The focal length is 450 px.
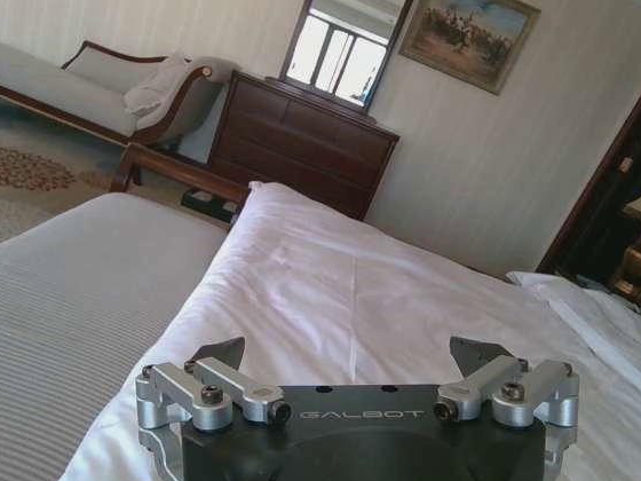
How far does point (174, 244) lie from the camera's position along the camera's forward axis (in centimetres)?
132.7

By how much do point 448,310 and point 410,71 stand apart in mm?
2580

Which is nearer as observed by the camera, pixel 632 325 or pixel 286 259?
pixel 286 259

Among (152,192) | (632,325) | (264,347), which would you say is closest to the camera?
(264,347)

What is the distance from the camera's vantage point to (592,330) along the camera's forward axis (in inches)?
55.69

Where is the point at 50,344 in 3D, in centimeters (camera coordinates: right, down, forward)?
(-48.1, 18.5, 80.2)

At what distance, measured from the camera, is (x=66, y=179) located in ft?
8.310

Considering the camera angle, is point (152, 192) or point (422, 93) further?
point (422, 93)

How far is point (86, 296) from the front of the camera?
959mm

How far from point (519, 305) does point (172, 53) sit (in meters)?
2.989

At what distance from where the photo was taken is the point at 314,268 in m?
1.093

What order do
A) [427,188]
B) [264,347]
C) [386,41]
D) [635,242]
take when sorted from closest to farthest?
1. [264,347]
2. [635,242]
3. [386,41]
4. [427,188]

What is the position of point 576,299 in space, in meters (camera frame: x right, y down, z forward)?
(0.944, 0.218, 1.645)

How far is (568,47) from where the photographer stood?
3.177 metres

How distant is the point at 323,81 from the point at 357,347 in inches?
111.06

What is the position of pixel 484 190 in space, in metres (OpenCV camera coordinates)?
(1.294, -0.392, 3.535)

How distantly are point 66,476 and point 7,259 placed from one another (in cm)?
69.1

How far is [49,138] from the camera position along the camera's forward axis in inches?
118.42

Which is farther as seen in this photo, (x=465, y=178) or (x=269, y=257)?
(x=465, y=178)

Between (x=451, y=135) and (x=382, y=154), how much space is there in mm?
732

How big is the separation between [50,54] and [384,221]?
282.4 cm

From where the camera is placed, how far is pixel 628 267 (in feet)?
7.718

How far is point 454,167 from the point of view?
3.491 meters
